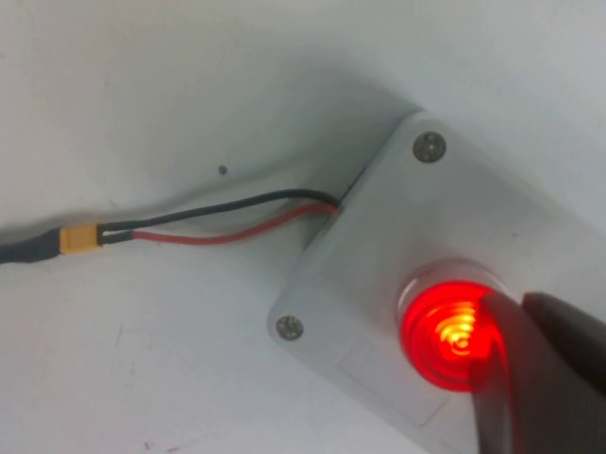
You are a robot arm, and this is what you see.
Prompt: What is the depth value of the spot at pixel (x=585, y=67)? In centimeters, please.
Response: 18.8

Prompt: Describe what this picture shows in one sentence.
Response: A light grey box with a glowing red round light or button sits on a white surface, with a red and a black wire running from its side to a yellow connector, and dark gripper fingers reach in at the lower right.

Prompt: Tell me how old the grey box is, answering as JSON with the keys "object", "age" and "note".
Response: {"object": "grey box", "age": null, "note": "The age of the box can't be told from the photo."}

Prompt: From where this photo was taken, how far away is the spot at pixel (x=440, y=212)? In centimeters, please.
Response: 19.1

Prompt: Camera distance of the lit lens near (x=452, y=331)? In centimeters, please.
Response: 17.0

